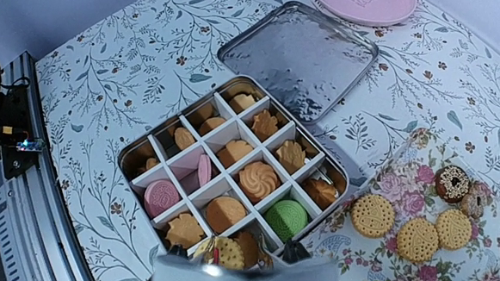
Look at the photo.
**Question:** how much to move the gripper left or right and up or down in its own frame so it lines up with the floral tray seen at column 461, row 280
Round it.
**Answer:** Move 10 inches right and 7 inches down.

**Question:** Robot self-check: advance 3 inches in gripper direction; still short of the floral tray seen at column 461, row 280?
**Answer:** No.

